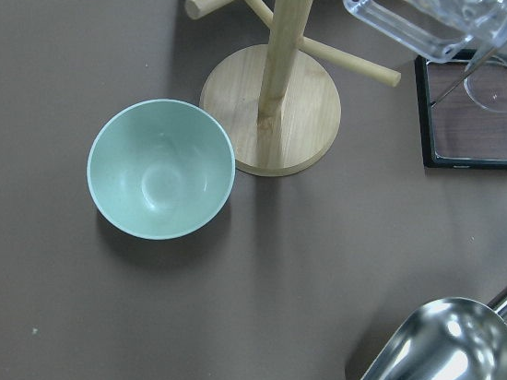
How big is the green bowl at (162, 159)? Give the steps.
Actual size: about 13.4 cm
Edge pixels: (87, 169), (234, 169)
Apparent size = 234 - 87 = 147 px
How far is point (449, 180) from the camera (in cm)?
44.5
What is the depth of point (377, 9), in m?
0.235
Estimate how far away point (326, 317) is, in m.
0.408
